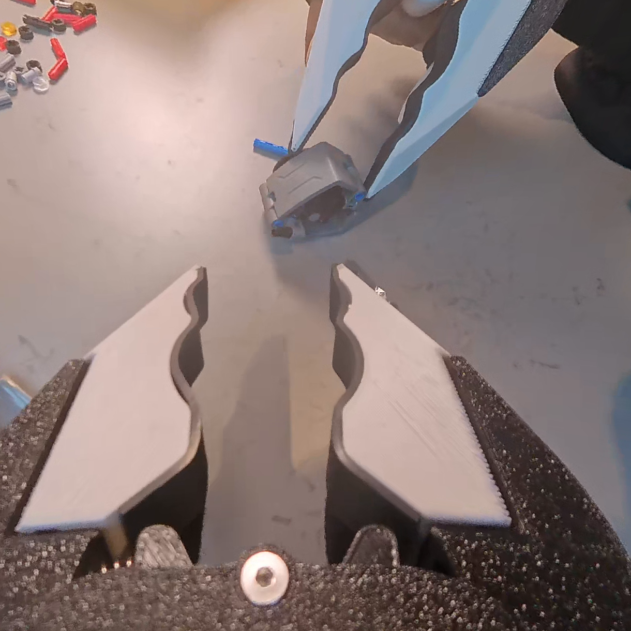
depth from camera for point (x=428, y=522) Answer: About 6.5 centimetres.
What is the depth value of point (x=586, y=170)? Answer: About 30.0 centimetres.
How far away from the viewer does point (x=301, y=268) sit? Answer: About 20.9 centimetres.
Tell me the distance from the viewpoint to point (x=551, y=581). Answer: About 5.9 centimetres.
